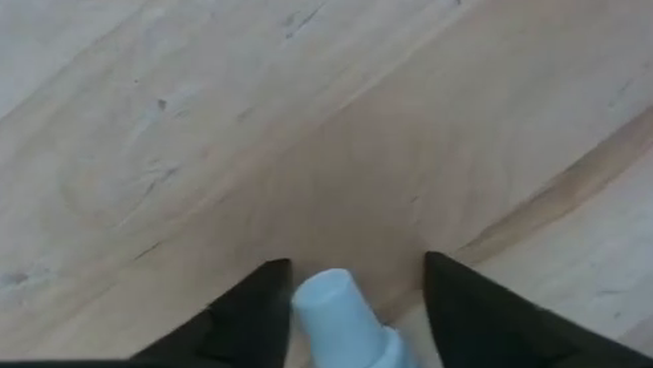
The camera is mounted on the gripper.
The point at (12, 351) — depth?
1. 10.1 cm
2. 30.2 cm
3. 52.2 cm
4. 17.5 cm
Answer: 1.
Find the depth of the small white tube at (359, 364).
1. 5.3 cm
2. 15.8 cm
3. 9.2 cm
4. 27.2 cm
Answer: 3.
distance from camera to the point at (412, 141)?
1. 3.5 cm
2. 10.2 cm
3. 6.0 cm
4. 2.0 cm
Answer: 2.
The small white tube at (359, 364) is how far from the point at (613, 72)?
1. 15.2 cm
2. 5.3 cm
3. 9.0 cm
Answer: 3.
